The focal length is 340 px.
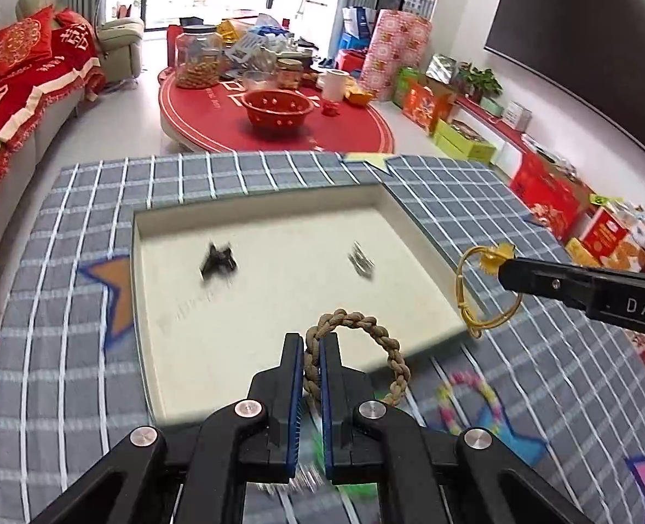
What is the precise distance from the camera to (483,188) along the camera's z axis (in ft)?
1.773

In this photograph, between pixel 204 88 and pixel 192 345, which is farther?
pixel 204 88

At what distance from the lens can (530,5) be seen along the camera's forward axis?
137.1 cm

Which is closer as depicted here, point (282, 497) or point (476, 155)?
point (282, 497)

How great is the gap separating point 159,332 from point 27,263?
0.183 metres

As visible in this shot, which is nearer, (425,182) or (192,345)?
(192,345)

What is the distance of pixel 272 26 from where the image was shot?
1135 mm

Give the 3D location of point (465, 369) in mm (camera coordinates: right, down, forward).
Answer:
(130, 98, 278)

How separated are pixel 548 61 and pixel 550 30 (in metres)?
0.214

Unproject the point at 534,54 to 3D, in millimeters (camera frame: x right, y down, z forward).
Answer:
(1336, -1280, 1502)

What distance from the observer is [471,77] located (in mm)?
2027

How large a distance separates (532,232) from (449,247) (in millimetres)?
202

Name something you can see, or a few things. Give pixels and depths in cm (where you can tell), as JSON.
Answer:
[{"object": "round red table", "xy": [214, 121], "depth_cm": 78.1}, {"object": "shallow cream tray", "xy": [177, 319], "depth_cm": 25.8}, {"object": "yellow cord bracelet", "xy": [472, 298]}, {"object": "braided tan rope bracelet", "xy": [387, 343]}, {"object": "pastel bead bracelet", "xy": [467, 402]}]

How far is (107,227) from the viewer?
1.026 feet

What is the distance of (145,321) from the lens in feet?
0.793

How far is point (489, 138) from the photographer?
1.858 meters

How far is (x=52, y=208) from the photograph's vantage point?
0.310m

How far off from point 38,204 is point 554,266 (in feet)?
5.149
